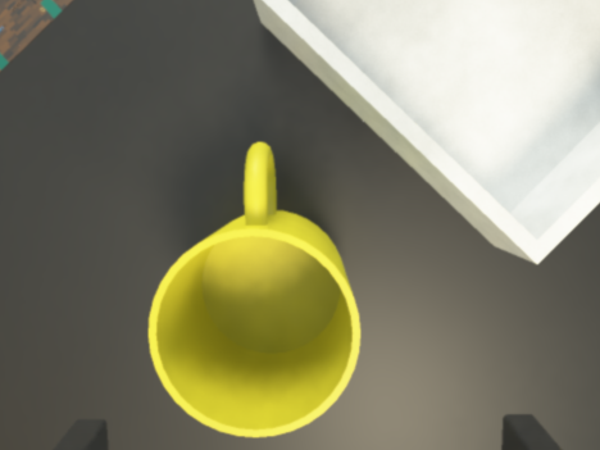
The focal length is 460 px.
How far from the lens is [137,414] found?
283 mm

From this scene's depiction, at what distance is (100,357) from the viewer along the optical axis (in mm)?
279

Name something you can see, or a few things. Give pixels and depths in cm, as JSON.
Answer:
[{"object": "bin", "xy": [505, 35], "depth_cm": 24.7}, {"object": "mug", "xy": [257, 318], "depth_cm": 27.0}]

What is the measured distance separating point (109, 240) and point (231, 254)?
7.3 cm

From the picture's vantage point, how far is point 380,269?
26.8cm

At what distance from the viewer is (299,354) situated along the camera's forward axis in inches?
10.27

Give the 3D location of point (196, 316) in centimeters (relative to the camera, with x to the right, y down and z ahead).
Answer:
(-5.5, 4.9, 25.0)

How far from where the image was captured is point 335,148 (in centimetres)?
26.0

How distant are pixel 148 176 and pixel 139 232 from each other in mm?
34

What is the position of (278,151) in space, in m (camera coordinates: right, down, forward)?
(-0.012, -0.042, 0.261)

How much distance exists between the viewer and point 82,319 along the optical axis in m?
0.28

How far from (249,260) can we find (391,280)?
3.29 inches

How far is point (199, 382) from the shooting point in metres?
0.21

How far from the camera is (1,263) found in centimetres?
27.4
